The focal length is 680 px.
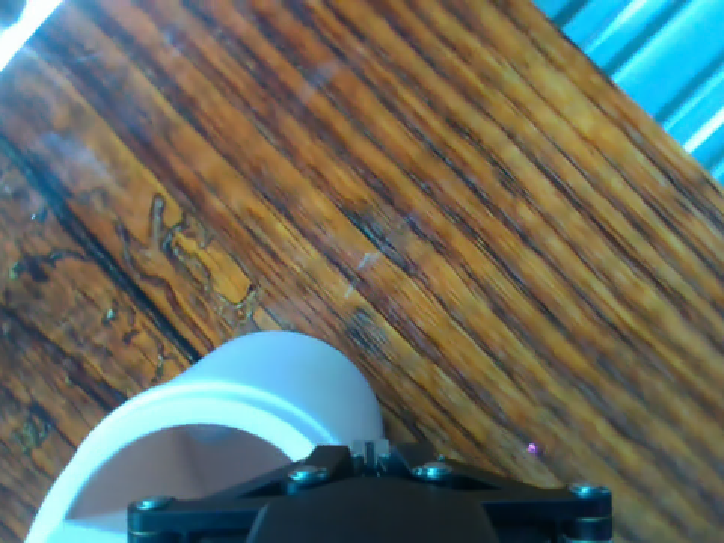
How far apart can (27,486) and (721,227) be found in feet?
1.471

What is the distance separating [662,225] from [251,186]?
24.0 cm

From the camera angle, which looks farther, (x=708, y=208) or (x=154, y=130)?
(x=154, y=130)

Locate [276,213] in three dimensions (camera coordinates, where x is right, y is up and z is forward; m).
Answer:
(-0.051, 0.035, 0.406)

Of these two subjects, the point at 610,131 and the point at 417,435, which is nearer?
the point at 610,131

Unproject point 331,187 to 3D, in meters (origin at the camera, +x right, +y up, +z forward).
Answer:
(-0.018, 0.049, 0.401)

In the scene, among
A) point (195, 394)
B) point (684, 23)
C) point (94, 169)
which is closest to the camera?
point (195, 394)

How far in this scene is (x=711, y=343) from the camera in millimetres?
390

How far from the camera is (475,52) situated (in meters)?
0.384

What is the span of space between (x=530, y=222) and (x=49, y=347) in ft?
0.990

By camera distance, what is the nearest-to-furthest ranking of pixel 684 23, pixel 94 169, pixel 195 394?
pixel 195 394
pixel 684 23
pixel 94 169

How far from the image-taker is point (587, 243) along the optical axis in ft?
1.280

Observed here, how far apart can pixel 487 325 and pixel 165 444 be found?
0.636 ft

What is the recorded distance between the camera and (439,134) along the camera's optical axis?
15.40 inches

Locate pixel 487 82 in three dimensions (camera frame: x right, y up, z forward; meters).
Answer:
(0.072, 0.108, 0.385)

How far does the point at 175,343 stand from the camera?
1.379 feet

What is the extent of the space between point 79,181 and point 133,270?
0.062 meters

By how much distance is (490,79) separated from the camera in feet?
1.263

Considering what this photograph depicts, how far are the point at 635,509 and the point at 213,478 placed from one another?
253 millimetres

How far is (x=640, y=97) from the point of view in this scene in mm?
379

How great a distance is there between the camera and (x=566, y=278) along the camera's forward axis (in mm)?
393

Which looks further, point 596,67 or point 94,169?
point 94,169

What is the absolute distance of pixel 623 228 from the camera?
1.270ft
